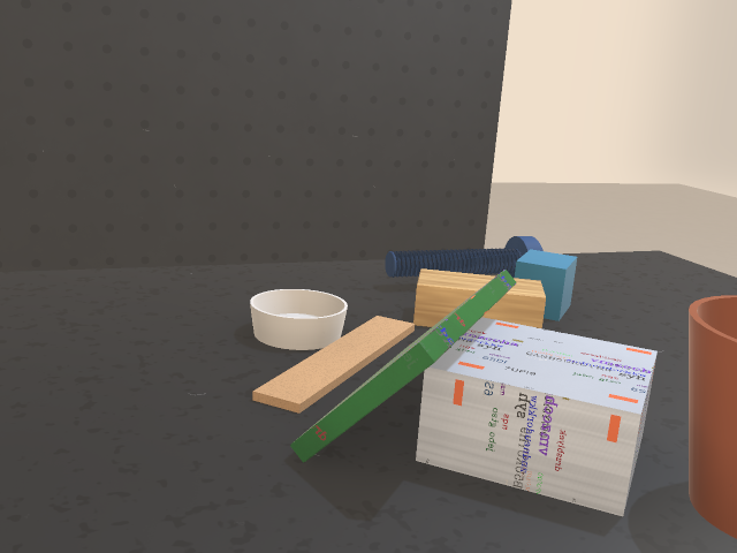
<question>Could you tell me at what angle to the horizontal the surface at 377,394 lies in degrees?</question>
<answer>90</answer>
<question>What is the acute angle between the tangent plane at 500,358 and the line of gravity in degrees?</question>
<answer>90</answer>
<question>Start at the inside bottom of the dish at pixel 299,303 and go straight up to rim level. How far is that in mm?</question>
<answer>15</answer>
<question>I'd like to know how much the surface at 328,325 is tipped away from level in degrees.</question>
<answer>81</answer>
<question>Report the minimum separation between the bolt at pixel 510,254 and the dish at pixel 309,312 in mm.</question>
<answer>91</answer>
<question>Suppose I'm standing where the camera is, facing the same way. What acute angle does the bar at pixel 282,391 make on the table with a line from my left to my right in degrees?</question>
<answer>65</answer>
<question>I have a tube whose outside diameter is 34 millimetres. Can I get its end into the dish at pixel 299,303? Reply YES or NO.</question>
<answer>YES</answer>
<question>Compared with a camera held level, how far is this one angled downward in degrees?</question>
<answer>15</answer>
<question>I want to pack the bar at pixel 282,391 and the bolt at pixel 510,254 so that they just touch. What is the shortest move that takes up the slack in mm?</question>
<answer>73</answer>
